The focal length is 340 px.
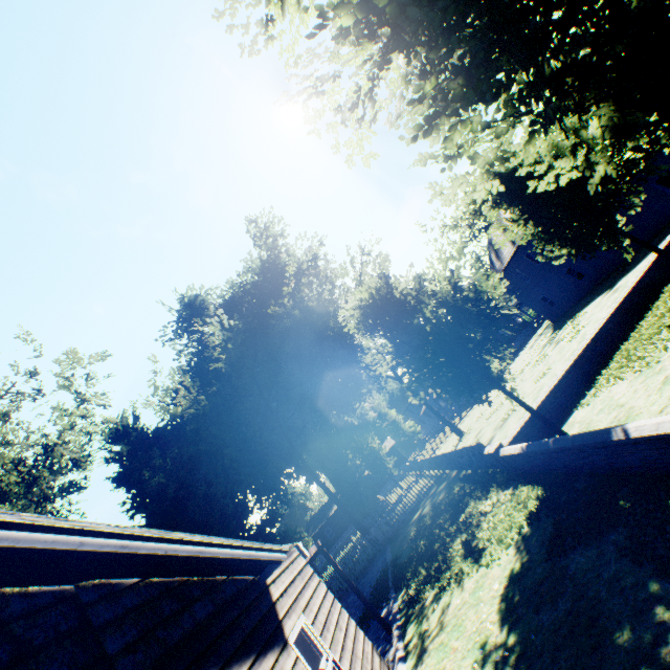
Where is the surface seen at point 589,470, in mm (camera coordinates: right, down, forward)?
(5276, 2806, 6934)

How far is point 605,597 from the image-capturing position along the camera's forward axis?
4445 millimetres

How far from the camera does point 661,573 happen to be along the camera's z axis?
13.2 ft

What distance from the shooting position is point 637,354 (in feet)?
31.6

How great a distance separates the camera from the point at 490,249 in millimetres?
38312

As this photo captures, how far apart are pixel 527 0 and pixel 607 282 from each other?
1093 inches

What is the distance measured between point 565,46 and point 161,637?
6613 mm

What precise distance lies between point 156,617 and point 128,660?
1.88 ft

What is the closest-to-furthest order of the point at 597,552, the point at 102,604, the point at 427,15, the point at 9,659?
the point at 9,659 < the point at 427,15 < the point at 102,604 < the point at 597,552

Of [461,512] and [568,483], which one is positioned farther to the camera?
[461,512]

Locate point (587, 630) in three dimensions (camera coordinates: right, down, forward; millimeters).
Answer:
(3243, 3793, 4297)

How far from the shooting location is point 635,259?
2105cm

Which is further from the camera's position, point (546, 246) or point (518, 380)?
point (518, 380)

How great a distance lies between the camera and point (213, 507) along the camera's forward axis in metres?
28.4

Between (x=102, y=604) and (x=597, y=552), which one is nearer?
(x=102, y=604)

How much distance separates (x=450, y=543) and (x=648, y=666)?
8.54m

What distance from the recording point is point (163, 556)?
358 cm

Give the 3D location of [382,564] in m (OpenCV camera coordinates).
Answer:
(2.51, 12.12, 17.67)

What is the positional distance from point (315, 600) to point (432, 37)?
30.2 ft

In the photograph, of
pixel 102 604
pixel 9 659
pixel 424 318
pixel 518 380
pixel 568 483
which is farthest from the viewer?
pixel 518 380

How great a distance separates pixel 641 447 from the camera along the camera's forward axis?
5.13 m

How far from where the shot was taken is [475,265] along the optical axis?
5438 cm

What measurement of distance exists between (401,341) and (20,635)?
917 cm
